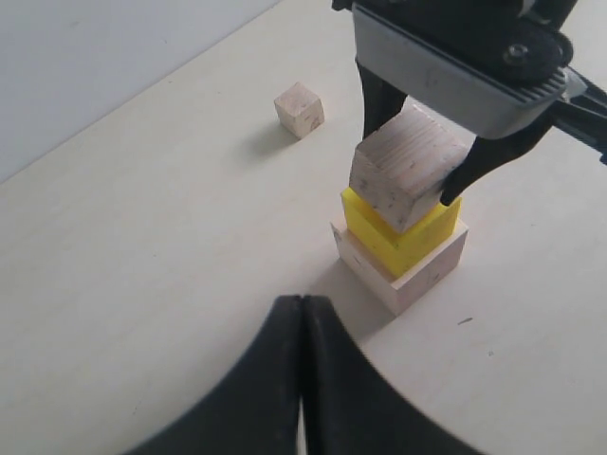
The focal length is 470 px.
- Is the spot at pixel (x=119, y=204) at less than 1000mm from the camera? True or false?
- True
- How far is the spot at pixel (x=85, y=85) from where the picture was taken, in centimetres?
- 58.5cm
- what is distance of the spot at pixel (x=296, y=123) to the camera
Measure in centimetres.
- 52.5cm
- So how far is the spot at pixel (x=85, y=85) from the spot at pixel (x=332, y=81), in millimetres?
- 306mm
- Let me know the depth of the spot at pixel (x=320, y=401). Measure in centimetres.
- 7.4cm
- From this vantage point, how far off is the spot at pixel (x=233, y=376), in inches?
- 3.1in
